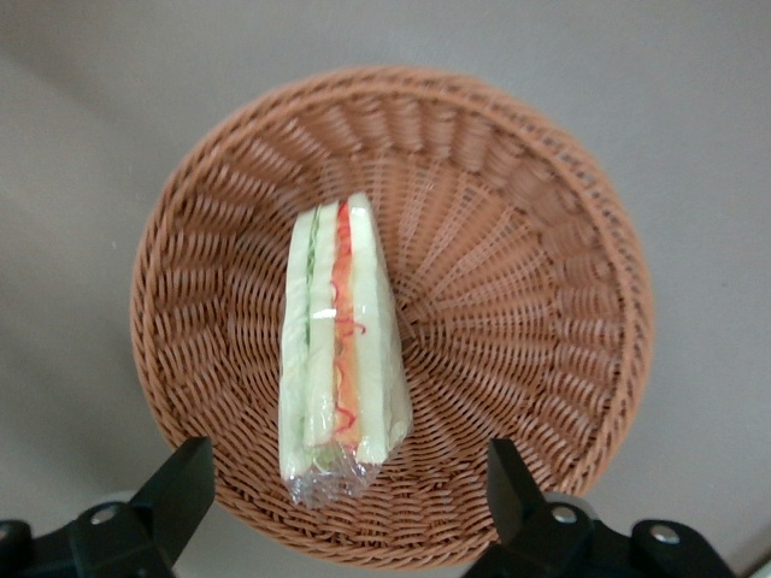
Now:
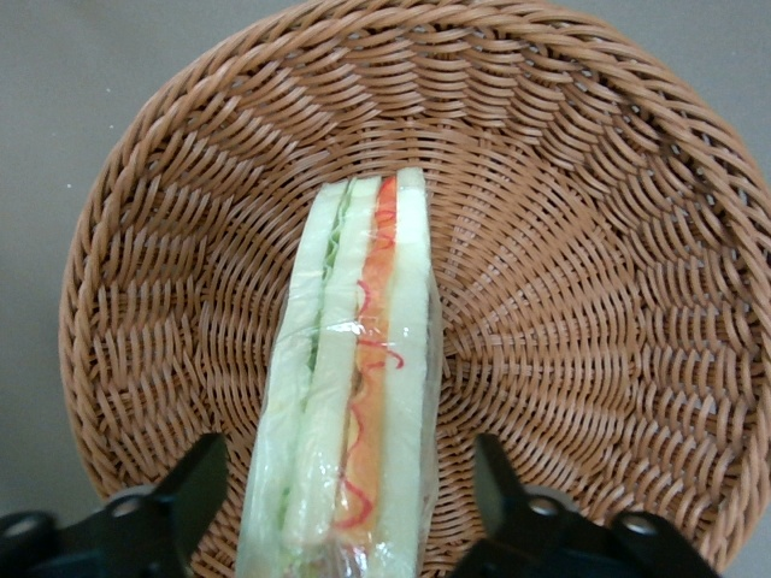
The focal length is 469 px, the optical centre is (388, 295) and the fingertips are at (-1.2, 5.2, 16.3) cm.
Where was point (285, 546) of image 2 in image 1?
[306, 448]
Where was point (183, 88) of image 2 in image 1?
[189, 167]
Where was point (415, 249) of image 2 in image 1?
[365, 252]
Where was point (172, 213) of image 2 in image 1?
[196, 253]
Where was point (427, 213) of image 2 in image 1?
[372, 224]
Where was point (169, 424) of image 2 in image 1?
[219, 406]
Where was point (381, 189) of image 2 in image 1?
[339, 212]
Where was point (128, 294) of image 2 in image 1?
[175, 317]
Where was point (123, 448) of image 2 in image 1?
[191, 426]
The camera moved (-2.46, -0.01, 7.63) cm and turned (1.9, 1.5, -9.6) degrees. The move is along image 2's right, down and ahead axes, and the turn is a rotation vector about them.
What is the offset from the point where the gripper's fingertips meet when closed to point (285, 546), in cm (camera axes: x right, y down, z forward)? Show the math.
Same point in image 1: (306, 448)
Lens distortion: small
Corrected for the turn = (306, 448) rotated by (-1.9, -1.5, 9.6) degrees = (266, 449)
Parallax in y = 449 - 546 = -97 px
Pixels from centre = 449 - 295 = 154 px
Depth = (focal length * move down - pixels from centre * move ahead) / parallax = (469 * (-0.01) - 154 * 7.63) / (-97) = (-4.69 - 1175.02) / (-97) = -1179.71 / (-97) = 12.2 cm
Right of the camera = (x - centre x) * depth / focal length = (285 - 388) * 12.2 / 469 = -2.7 cm
Down from the camera = (y - centre y) * depth / focal length = (546 - 295) * 12.2 / 469 = 6.5 cm
Offset = (right, down, depth) - fingertips = (-2.7, 6.5, 12.2) - (-1.2, 5.2, 16.3) = (-1.5, 1.3, -4.1) cm
Between the fingers? maybe
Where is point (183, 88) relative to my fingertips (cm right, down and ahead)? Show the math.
Same point in image 1: (189, 167)
Lens distortion: small
Corrected for the turn = (189, 167) rotated by (-1.9, -1.5, 9.6) degrees = (199, 150)
Parallax in y = 150 - 88 = 62 px
Pixels from centre = 150 - 295 = -145 px
Depth = (focal length * move down - pixels from centre * move ahead) / parallax = (469 * (-0.01) - (-145) * 7.63) / 62 = (-4.69 - (-1106.35)) / 62 = 1101.66 / 62 = 17.8 cm
Right of the camera = (x - centre x) * depth / focal length = (183 - 388) * 17.8 / 469 = -7.8 cm
Down from the camera = (y - centre y) * depth / focal length = (88 - 295) * 17.8 / 469 = -7.9 cm
Offset = (right, down, depth) - fingertips = (-7.8, -7.9, 17.8) - (-1.2, 5.2, 16.3) = (-6.6, -13.1, 1.5) cm
Between the fingers? no
